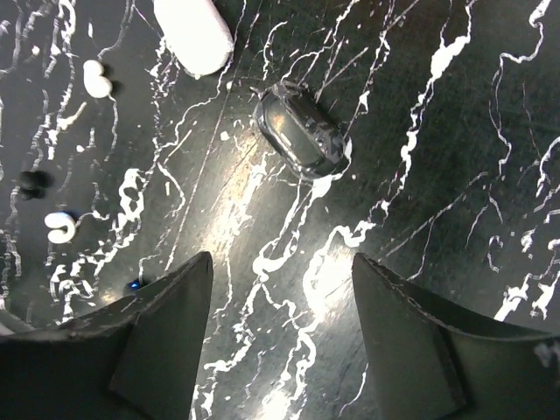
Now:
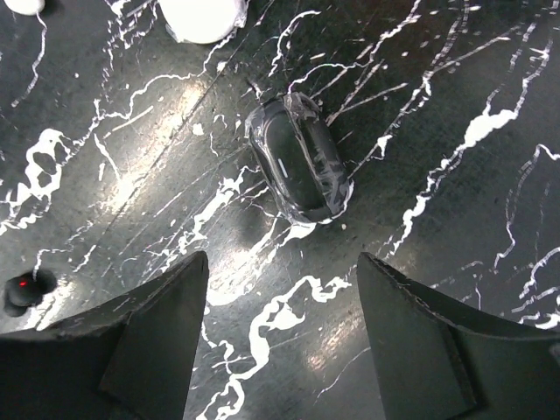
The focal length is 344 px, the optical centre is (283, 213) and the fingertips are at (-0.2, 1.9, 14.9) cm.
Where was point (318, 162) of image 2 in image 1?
[309, 126]
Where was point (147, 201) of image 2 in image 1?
[203, 201]
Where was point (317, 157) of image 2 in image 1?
[307, 122]
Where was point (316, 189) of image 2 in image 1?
[314, 147]
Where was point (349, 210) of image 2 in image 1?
[354, 162]
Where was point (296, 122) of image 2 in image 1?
[285, 102]
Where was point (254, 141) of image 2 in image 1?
[261, 128]
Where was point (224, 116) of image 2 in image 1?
[240, 120]
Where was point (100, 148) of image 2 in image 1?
[163, 171]
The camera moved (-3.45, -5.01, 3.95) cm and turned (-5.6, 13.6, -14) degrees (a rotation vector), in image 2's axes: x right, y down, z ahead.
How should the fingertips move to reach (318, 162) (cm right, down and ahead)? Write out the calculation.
Same point in image 1: (309, 126)
Lens distortion: small
With the camera's turn undone = (309, 126) rotated by (5.6, -13.6, 14) degrees = (252, 88)
Disparity in y = 88 − 162 = -74 px
Pixels from centre = 88 − 213 = -125 px
Depth = (focal length × move down − pixels from centre × move ahead) ÷ disparity = (344 × (-5.01) − (-125) × 3.95) ÷ (-74) = (-1723.44 − (-493.75)) ÷ (-74) = -1229.69 ÷ (-74) = 16.6 cm
Right of the camera = (x − centre x) × depth ÷ focal length = (318 − 283) × 16.6 ÷ 344 = 1.7 cm
Down from the camera = (y − centre y) × depth ÷ focal length = (162 − 213) × 16.6 ÷ 344 = -2.5 cm
Offset = (right, down, depth) − fingertips = (1.7, -2.5, 16.6) − (-0.2, 1.9, 14.9) = (1.9, -4.4, 1.7) cm
Would closing now pinch that exact spot? no
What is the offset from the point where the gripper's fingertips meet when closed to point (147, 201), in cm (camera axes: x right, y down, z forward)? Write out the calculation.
Same point in image 1: (203, 201)
Lens distortion: small
With the camera's turn undone = (203, 201) rotated by (5.6, -13.6, 14) degrees = (120, 133)
Disparity in y = 133 − 201 = -68 px
Pixels from centre = 133 − 213 = -80 px
Depth = (focal length × move down − pixels from centre × move ahead) ÷ disparity = (344 × (-5.01) − (-80) × 3.95) ÷ (-68) = (-1723.44 − (-316)) ÷ (-68) = -1407.44 ÷ (-68) = 20.7 cm
Right of the camera = (x − centre x) × depth ÷ focal length = (147 − 283) × 20.7 ÷ 344 = -8.2 cm
Down from the camera = (y − centre y) × depth ÷ focal length = (201 − 213) × 20.7 ÷ 344 = -0.7 cm
Offset = (right, down, depth) − fingertips = (-8.2, -0.7, 20.7) − (-0.2, 1.9, 14.9) = (-8.0, -2.6, 5.8) cm
Would closing now pinch that exact spot? no
